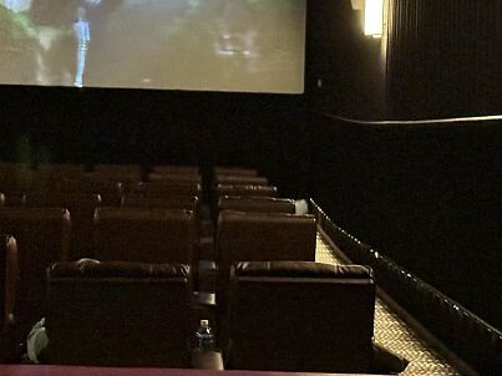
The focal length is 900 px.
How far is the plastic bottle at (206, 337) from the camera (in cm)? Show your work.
Edge pixels: (202, 319), (206, 351)
Actual size ≈ 12.5 cm
Size in the image = √((206 - 202)² + (351 - 319)²) = 32 px
Distance from the camera = focal length × actual size / size in the image = 900 × 12.5 / 32 = 351.6 cm
